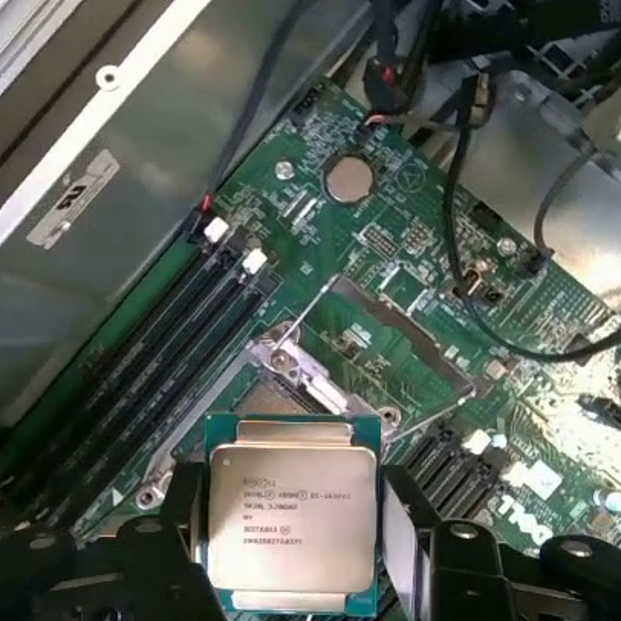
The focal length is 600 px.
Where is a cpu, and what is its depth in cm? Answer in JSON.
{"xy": [291, 508], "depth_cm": 13.6}
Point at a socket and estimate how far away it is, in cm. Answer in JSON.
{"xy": [271, 396], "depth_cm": 25.6}
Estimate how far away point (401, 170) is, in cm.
26.4
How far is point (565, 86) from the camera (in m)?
0.234
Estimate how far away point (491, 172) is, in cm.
27.6
